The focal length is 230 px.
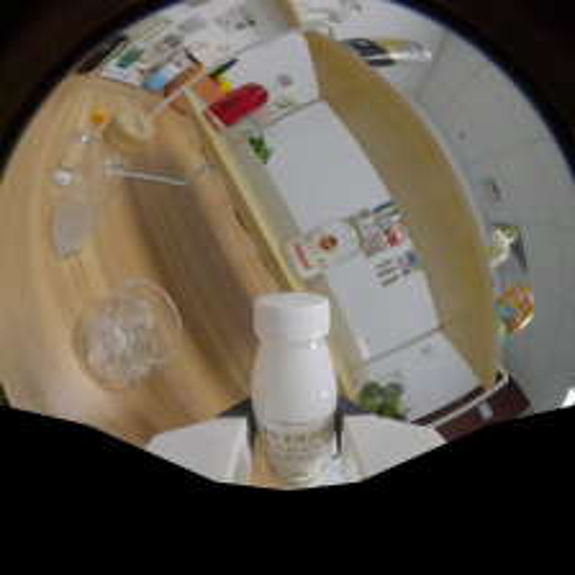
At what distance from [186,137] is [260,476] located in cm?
76.6

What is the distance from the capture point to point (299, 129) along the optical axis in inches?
64.46

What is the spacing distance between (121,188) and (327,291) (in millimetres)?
339

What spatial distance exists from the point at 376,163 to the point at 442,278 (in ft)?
0.637

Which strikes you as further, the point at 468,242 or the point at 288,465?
the point at 468,242

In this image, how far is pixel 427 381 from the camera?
204.0cm

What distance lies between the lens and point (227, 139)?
0.202 metres

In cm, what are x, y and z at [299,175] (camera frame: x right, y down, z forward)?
(10.2, -101.9, 183.7)

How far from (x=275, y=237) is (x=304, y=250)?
3.1cm

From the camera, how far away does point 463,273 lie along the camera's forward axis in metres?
0.180

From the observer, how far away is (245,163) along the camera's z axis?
0.743 feet

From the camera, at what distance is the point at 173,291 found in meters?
0.266

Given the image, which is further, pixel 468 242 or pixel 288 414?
pixel 468 242

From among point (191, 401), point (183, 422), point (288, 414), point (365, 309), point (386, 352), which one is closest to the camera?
point (288, 414)

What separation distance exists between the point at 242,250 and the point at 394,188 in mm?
359

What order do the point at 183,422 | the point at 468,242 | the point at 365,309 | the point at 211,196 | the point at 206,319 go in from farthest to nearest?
the point at 365,309
the point at 211,196
the point at 206,319
the point at 183,422
the point at 468,242

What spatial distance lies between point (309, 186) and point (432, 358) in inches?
84.97

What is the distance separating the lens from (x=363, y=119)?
8.28 inches

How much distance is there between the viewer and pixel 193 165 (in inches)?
17.97

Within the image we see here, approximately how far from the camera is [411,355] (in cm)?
201.1

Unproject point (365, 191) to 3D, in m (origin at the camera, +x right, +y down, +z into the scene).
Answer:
(0.683, -0.857, 1.750)

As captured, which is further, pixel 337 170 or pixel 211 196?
pixel 337 170

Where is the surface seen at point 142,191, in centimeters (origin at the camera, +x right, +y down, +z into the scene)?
(-22.3, -15.0, 26.6)
